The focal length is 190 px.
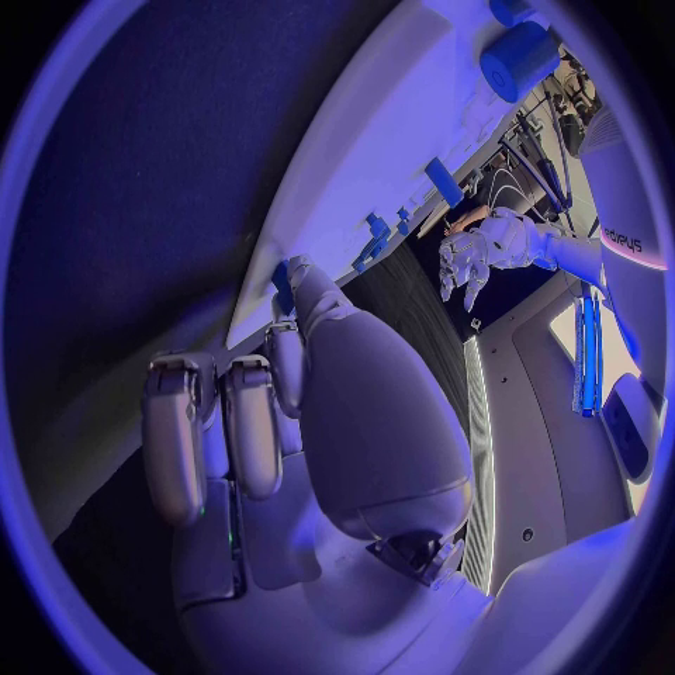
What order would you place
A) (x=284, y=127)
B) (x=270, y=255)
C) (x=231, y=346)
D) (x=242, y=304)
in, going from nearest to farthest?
(x=284, y=127) < (x=270, y=255) < (x=242, y=304) < (x=231, y=346)

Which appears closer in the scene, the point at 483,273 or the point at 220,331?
the point at 220,331

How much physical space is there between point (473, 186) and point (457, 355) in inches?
64.67

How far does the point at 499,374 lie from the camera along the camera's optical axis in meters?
1.697

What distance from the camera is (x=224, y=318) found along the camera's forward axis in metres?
0.127

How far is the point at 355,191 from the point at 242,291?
0.083 meters

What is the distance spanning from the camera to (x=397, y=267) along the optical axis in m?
1.639

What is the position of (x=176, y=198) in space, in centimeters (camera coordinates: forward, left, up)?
(4.1, 4.8, 3.4)

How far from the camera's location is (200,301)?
9.0 centimetres

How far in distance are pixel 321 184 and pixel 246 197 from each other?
0.101ft

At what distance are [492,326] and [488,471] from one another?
2.125 meters

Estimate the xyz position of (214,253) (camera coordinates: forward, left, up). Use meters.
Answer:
(0.074, 0.054, 0.031)

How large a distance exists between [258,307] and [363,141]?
0.128 m

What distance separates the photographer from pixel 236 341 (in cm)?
17.5

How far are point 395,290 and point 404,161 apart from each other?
1.391m

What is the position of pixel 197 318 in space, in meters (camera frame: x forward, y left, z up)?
(0.098, 0.082, 0.009)

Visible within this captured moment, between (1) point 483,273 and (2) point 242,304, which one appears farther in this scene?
(1) point 483,273

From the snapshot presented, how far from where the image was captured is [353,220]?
4.85 inches

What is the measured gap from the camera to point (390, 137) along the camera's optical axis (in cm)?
6.1

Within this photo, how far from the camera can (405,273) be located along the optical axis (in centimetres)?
176.7

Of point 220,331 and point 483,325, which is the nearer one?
point 220,331

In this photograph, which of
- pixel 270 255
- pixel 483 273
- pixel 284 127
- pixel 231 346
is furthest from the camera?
pixel 483 273

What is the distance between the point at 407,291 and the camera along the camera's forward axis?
62.33 inches
